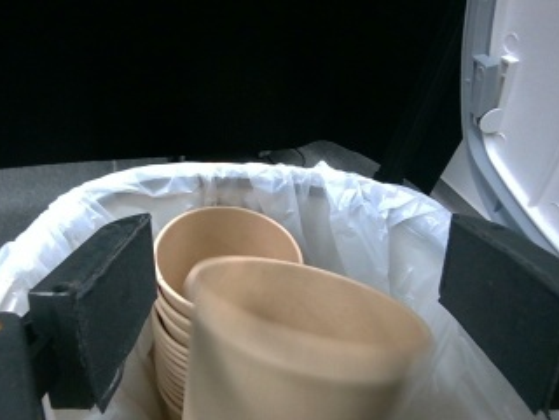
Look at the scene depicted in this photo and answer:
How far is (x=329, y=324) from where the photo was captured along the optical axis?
0.146 metres

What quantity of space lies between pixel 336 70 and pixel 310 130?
224 millimetres

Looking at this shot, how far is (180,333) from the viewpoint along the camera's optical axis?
0.576 ft

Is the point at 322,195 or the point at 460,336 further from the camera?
the point at 322,195

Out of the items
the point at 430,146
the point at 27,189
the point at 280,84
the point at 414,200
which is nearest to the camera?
the point at 414,200

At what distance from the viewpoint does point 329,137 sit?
1.684 meters

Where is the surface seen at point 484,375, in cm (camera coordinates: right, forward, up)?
(8.3, 15.6, -6.7)

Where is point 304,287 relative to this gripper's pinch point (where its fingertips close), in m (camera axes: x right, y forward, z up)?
(0.005, 0.037, -0.024)

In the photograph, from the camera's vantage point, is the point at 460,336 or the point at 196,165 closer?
the point at 460,336

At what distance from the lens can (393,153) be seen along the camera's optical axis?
1.546 m

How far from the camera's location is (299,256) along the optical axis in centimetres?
19.4

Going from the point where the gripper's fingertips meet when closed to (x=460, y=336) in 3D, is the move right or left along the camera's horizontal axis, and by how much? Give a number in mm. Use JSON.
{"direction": "right", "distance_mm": 75}

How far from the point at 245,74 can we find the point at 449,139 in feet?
2.914

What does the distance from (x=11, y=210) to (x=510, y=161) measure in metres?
1.385

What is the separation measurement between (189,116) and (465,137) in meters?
0.761

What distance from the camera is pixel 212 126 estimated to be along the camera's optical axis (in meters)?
0.924

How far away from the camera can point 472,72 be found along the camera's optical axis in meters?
0.180

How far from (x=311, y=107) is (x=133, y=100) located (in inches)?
25.21

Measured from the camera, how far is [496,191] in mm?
184

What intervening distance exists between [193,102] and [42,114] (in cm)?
30.9

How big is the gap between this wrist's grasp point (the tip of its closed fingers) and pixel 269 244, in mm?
102

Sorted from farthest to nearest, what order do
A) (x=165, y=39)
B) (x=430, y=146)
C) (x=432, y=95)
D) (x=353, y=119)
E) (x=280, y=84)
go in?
(x=353, y=119) → (x=430, y=146) → (x=432, y=95) → (x=280, y=84) → (x=165, y=39)

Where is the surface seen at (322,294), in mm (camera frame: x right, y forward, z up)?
(17, 149, -33)

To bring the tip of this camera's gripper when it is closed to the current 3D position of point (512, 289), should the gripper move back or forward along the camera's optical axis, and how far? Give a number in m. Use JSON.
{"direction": "back", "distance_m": 0.038}

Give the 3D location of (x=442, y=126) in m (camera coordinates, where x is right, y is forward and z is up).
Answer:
(0.606, 1.427, 0.309)

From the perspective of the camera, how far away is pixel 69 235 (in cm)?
15.6

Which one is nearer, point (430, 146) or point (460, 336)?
point (460, 336)
